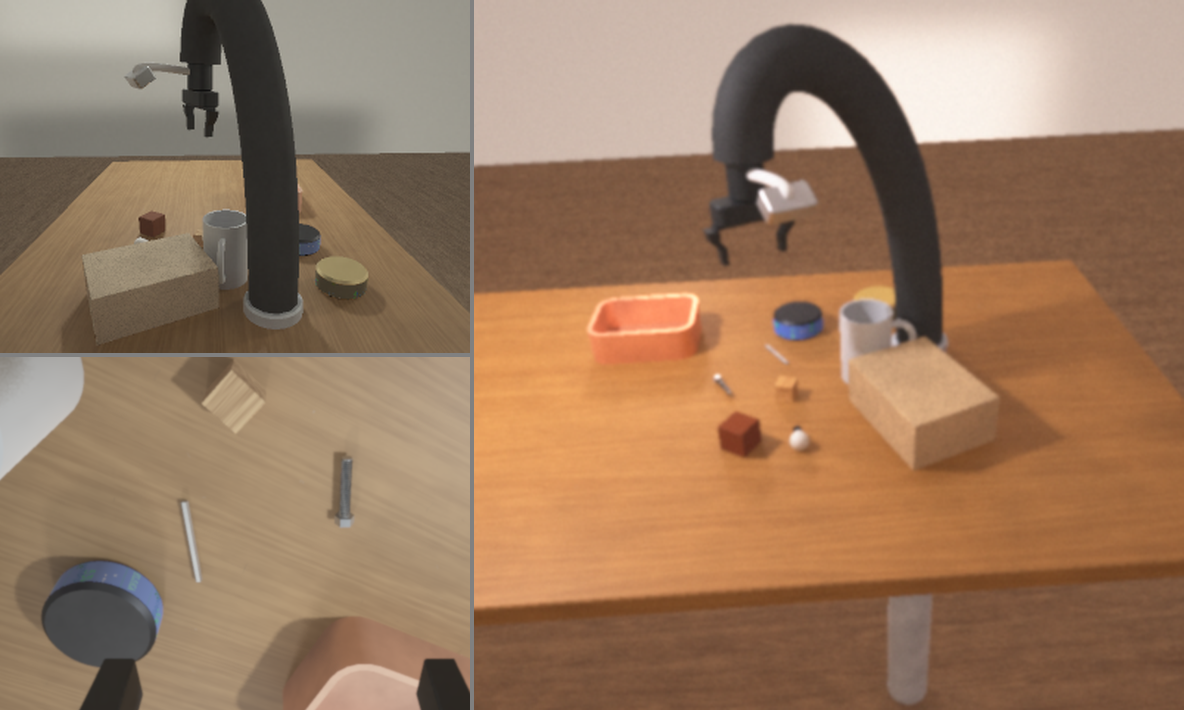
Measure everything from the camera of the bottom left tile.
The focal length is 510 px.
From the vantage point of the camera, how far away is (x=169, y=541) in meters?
0.389

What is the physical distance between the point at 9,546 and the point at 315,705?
0.860 ft

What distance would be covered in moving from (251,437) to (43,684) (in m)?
0.303

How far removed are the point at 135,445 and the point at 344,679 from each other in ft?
0.886

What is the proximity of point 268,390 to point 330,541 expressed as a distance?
4.77 inches

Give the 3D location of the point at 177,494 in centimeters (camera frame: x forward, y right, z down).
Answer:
(36.8, -4.0, -2.7)

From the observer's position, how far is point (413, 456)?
1.115 ft

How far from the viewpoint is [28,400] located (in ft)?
0.843

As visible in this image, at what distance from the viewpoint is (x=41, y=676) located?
0.471 metres

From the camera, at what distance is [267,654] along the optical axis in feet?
1.452

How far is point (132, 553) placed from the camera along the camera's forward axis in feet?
1.301

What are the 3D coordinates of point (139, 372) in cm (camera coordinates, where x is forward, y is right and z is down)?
(32.6, -5.8, -9.9)

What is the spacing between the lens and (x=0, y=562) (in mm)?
408

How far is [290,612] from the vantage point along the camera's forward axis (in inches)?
16.39

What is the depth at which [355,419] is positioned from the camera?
330 millimetres

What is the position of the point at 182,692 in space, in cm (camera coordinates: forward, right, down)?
(47.3, -4.8, 14.7)

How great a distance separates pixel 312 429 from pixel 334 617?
0.534 ft
